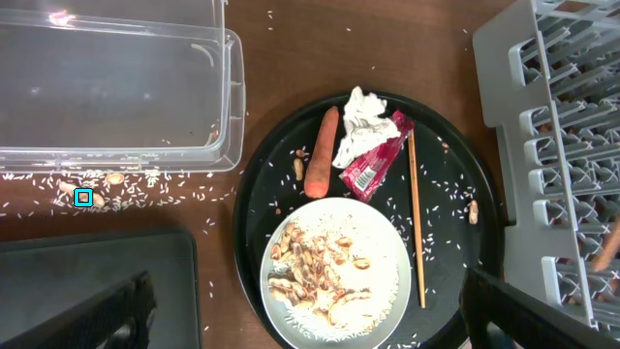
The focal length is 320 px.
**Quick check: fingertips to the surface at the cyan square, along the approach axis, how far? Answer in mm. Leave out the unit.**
233

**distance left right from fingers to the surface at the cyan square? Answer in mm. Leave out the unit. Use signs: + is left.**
255

